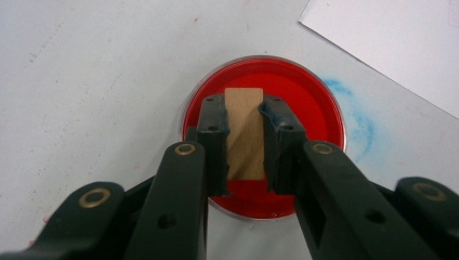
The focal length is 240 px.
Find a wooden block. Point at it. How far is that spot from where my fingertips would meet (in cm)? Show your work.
Where the fingertips would meet: at (240, 120), depth ≈ 10.8 cm
Wooden block: at (243, 99), depth ≈ 9.9 cm
Forward = object depth − fingertip depth = 9.9 − 10.8 = -0.9 cm
Right of the fingertips ≈ 0.1 cm
Down from the fingertips ≈ -0.8 cm
Total distance = √(forward² + right² + down²) = √((-0.9)² + 0.1² + (-0.8)²) = 1.2 cm
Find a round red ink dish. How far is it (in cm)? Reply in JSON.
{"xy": [269, 73], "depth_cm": 11.5}
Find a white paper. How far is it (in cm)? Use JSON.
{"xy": [398, 35], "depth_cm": 13.0}
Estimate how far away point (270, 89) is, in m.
0.114
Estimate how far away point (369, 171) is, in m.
0.122
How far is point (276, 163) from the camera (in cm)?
8.3
